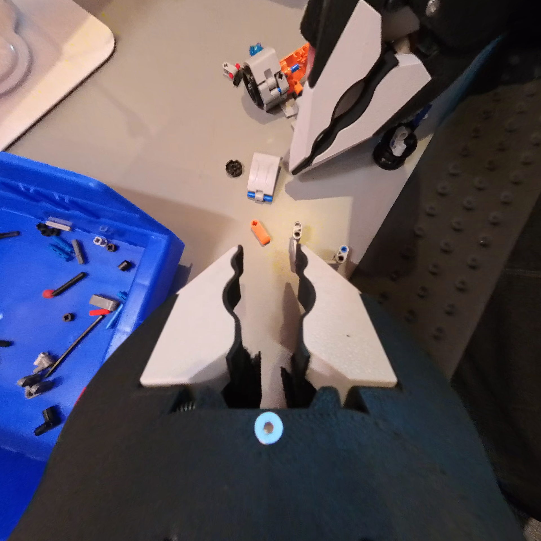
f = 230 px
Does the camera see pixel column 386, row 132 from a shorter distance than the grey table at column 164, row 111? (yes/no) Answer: Yes
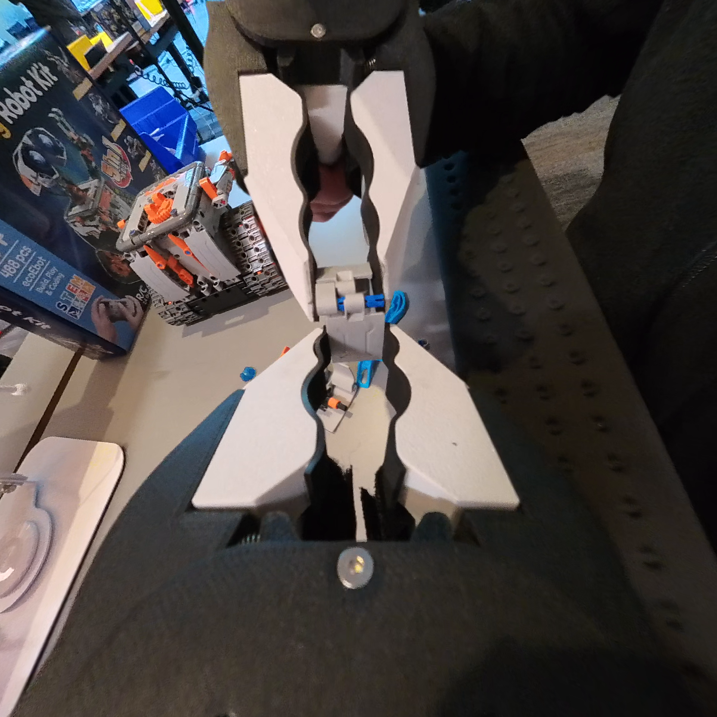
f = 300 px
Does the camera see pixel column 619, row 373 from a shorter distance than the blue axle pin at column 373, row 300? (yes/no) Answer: No
